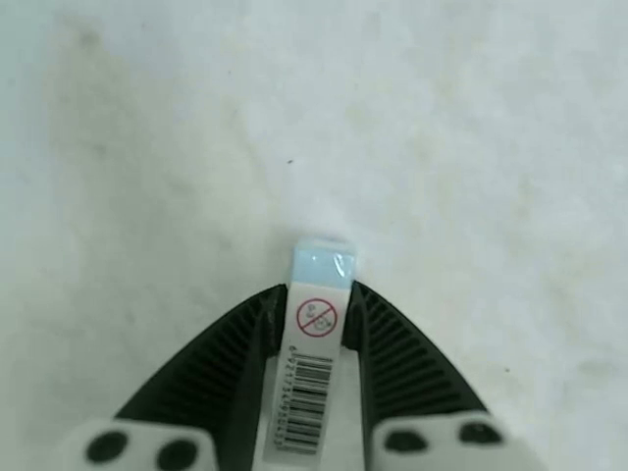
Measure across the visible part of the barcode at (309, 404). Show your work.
Actual size ≈ 1.3 cm
Edges: (283, 400), (325, 407)
Size in the image = sqrt((325 - 283)^2 + (407 - 400)^2) = 43 px
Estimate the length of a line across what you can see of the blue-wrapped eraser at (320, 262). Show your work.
Actual size ≈ 1.8 cm
Edges: (294, 259), (354, 267)
Size in the image = sqrt((354 - 294)^2 + (267 - 259)^2) = 61 px
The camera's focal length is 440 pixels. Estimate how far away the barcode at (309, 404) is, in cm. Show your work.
Depth = focal length * actual size / size in the image = 440 * 1.3 / 43 = 13.3 cm
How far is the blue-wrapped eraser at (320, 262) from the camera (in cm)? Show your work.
Depth = focal length * actual size / size in the image = 440 * 1.8 / 61 = 13.0 cm
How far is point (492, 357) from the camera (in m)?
0.145
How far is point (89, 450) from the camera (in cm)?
7.4
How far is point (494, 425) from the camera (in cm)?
8.0
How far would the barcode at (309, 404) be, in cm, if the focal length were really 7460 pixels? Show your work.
Depth = focal length * actual size / size in the image = 7460 * 1.3 / 43 = 225.5 cm
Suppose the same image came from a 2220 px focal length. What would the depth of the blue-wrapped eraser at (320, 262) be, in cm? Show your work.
Depth = focal length * actual size / size in the image = 2220 * 1.8 / 61 = 65.5 cm
